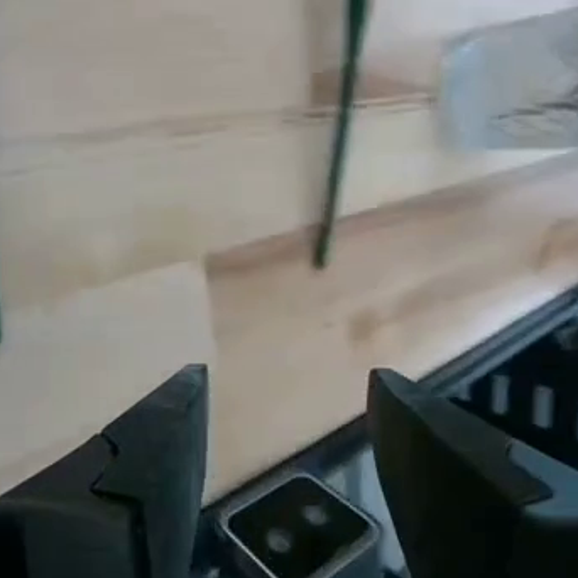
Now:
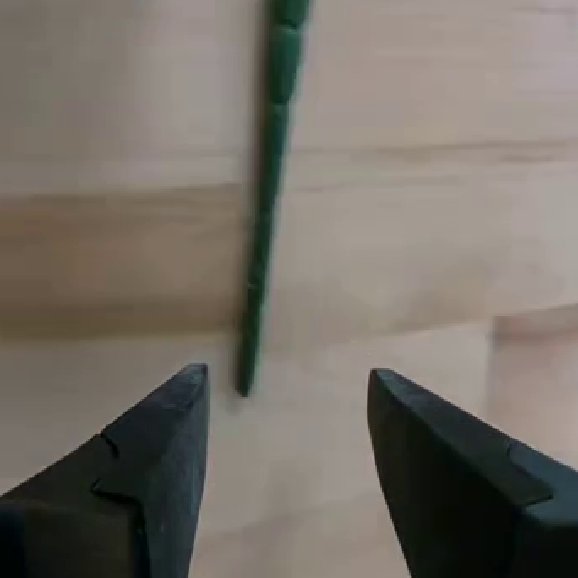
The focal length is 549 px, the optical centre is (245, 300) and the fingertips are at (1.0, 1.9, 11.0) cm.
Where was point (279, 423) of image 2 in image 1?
[34, 363]
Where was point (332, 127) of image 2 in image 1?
[27, 119]
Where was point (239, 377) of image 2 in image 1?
out of view
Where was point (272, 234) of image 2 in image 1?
out of view
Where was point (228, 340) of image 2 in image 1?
out of view
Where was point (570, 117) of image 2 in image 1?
[224, 96]
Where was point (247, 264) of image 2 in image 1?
out of view
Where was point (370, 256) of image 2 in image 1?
[82, 219]
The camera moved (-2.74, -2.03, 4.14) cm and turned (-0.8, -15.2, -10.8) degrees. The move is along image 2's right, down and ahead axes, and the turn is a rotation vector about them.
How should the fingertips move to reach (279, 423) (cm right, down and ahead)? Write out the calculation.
Same point in image 1: (34, 363)
Lens distortion: small
Without the rotation = (34, 363) rotated by (0.8, 15.2, 10.8) degrees = (182, 327)
Disparity in x = 182 - 279 = -97 px
Pixels from centre = 182 - 245 = -63 px
Depth = (focal length * move right - pixels from centre * move ahead) / disparity = (549 * (-2.74) - (-63) * 4.14) / (-97) = (-1504.26 - (-260.82)) / (-97) = -1243.44 / (-97) = 12.8 cm
Right of the camera = (x - centre x) * depth / focal length = (279 - 245) * 12.8 / 549 = 0.8 cm
Down from the camera = (y - centre y) * depth / focal length = (423 - 300) * 12.8 / 549 = 2.9 cm
From the fingertips = (right, down, depth) - fingertips = (0.8, 2.9, 12.8) - (1.0, 1.9, 11.0) = (-0.2, 1.0, 1.8) cm
Would closing now pinch that exact spot? maybe
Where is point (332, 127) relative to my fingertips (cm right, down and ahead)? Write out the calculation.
Same point in image 1: (27, 119)
Lens distortion: small
Without the rotation = (27, 119) rotated by (0.8, 15.2, 10.8) degrees = (217, 99)
Disparity in x = 217 - 332 = -115 px
Pixels from centre = 217 - 245 = -28 px
Depth = (focal length * move right - pixels from centre * move ahead) / disparity = (549 * (-2.74) - (-28) * 4.14) / (-115) = (-1504.26 - (-115.92)) / (-115) = -1388.34 / (-115) = 12.1 cm
Right of the camera = (x - centre x) * depth / focal length = (332 - 245) * 12.1 / 549 = 1.9 cm
Down from the camera = (y - centre y) * depth / focal length = (127 - 300) * 12.1 / 549 = -3.8 cm
From the fingertips = (right, down, depth) - fingertips = (1.9, -3.8, 12.1) - (1.0, 1.9, 11.0) = (0.9, -5.7, 1.1) cm
Would closing now pinch that exact spot? no
